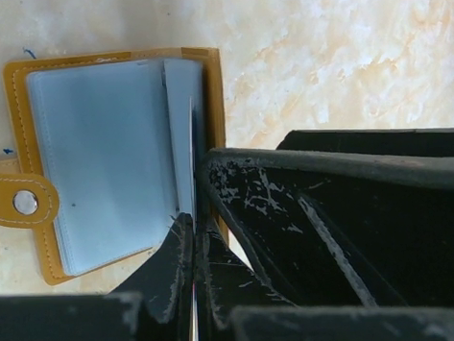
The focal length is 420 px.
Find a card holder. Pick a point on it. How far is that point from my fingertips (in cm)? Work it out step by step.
Where the fingertips would meet: pixel (195, 224), depth ≈ 14.9 cm
Card holder: pixel (122, 186), depth ≈ 19.7 cm
Ahead = object depth − fingertip depth = 19.7 − 14.9 = 4.8 cm
Right of the fingertips ≈ -3.5 cm
Down from the fingertips ≈ -1.1 cm
Total distance = √(ahead² + right² + down²) = √(4.8² + (-3.5)² + (-1.1)²) = 6.0 cm
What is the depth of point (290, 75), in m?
0.262
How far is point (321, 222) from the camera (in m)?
0.103
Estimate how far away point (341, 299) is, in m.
0.102
